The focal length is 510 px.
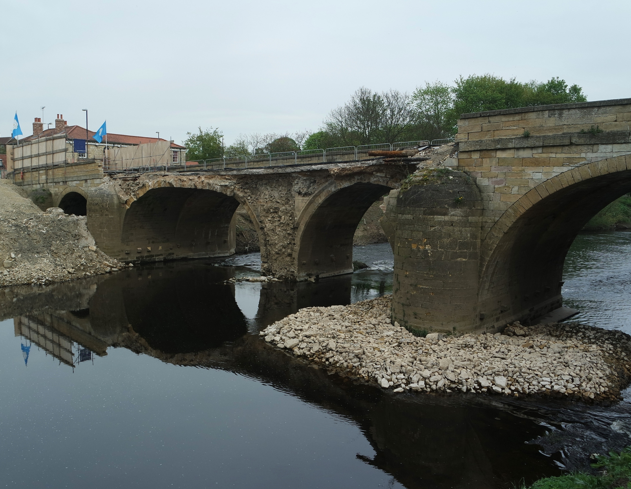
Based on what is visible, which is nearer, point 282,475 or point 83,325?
point 282,475

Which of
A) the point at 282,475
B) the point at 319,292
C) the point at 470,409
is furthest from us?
the point at 319,292

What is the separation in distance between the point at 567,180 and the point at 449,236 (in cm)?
265

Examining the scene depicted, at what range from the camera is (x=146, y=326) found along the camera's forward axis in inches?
605

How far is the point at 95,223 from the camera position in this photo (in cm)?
2549

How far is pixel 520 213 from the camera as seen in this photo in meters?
11.1

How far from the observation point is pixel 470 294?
11.7 m

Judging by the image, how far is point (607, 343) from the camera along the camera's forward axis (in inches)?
476

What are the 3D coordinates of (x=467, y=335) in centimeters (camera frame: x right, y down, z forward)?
(350, 209, 1170)

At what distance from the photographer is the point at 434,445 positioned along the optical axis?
8.43 m

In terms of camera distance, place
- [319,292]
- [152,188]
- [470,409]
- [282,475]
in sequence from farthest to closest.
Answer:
[152,188] > [319,292] > [470,409] > [282,475]

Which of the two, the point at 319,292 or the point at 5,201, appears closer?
the point at 319,292

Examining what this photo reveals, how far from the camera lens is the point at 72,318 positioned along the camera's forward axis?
16.2 m

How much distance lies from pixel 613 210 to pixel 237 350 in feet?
123

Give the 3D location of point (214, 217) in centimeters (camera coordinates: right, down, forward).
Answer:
(-557, -152, 2803)

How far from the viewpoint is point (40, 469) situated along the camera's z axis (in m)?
7.70

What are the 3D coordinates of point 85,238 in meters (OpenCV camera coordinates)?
(-11.20, -0.29, 24.65)

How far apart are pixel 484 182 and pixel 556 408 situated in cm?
507

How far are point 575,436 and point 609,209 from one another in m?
36.5

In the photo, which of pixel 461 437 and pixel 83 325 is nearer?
pixel 461 437

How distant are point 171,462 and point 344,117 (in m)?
30.9

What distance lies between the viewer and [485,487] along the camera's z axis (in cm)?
724

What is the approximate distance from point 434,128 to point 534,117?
79.3ft
